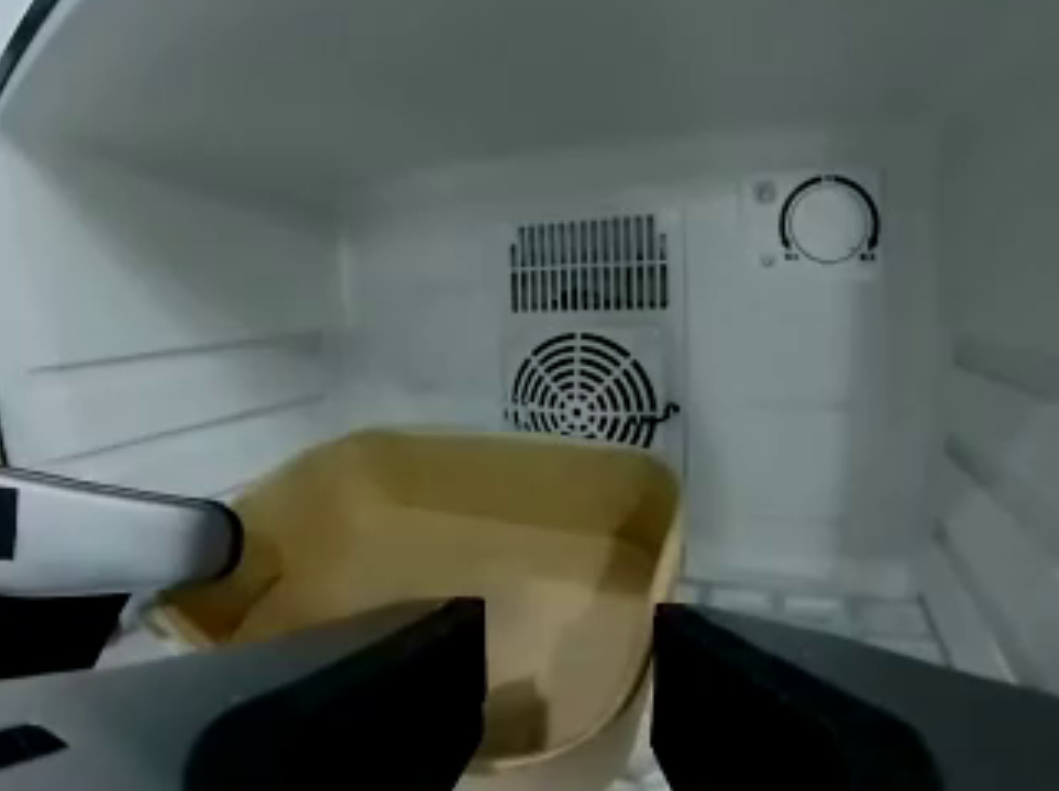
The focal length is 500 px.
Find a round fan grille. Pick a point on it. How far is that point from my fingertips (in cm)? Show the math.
Where the fingertips would meet: pixel (536, 599), depth ~ 10.7 cm
Round fan grille: pixel (578, 380), depth ~ 25.6 cm
Forward = object depth - fingertip depth = 25.6 - 10.7 = 14.9 cm
Right of the fingertips ~ 1.3 cm
Down from the fingertips ~ -4.5 cm
Total distance = sqrt(forward**2 + right**2 + down**2) = sqrt(14.9**2 + 1.3**2 + (-4.5)**2) = 15.6 cm
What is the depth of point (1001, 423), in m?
0.137
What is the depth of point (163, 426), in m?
0.210
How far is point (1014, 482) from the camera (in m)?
0.126
